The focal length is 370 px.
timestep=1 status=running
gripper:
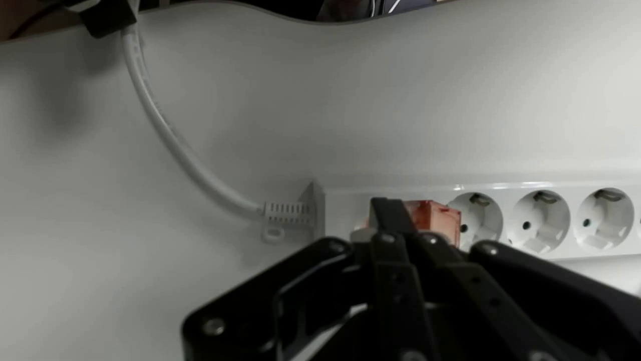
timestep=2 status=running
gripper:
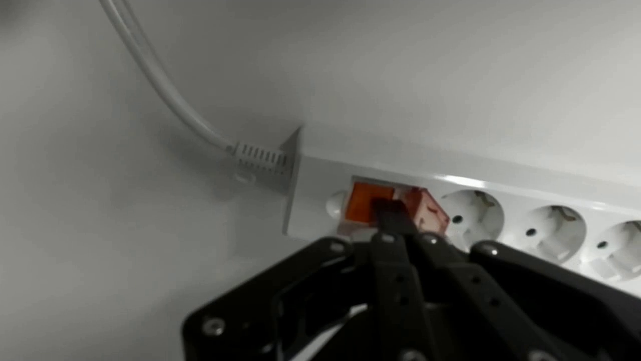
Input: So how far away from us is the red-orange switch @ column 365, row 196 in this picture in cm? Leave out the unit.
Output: 16.9
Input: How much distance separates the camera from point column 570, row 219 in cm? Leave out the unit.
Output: 18.0
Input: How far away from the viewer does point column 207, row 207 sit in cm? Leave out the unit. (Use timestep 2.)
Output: 21.6
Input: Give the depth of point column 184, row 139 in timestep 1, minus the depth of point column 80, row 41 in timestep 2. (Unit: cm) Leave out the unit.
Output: 3.8
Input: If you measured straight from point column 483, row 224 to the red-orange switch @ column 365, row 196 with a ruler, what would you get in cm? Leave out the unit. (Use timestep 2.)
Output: 6.4
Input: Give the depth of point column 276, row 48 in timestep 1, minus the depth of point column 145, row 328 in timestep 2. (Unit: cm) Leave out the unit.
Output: -4.5
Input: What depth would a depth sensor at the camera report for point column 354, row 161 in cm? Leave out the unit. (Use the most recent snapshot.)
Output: 16.2
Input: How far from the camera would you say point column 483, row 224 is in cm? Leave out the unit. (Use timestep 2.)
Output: 18.5
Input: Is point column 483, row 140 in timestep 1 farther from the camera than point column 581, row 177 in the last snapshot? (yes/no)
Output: yes
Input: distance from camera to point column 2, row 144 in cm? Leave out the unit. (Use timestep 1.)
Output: 20.1
